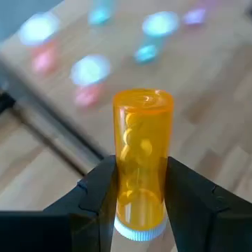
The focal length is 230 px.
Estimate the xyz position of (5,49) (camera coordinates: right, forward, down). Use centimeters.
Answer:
(-13.7, 25.3, -8.6)

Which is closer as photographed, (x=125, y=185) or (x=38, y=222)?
(x=38, y=222)

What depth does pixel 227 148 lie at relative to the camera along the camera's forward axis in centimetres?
44.9

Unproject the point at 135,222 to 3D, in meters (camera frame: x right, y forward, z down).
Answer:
(0.004, 0.096, 0.041)

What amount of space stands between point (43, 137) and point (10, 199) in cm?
10.8

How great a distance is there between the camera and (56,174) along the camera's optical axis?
0.365 metres

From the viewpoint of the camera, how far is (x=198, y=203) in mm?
68

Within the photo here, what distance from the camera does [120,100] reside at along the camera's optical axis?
89 mm

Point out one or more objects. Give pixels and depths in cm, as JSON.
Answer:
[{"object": "orange medicine bottle", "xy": [142, 146], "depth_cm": 8.6}, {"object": "white cap", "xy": [140, 235], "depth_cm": 9.7}]

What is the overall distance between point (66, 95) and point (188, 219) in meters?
0.211

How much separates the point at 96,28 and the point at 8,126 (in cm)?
21.7

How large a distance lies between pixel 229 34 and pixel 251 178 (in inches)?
13.51

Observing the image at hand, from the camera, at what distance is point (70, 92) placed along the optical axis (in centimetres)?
25.7

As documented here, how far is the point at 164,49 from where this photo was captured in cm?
30.3

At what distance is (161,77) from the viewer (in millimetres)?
288

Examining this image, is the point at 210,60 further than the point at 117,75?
Yes

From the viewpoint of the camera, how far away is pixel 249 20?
1.913 feet

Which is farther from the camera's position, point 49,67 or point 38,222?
point 49,67
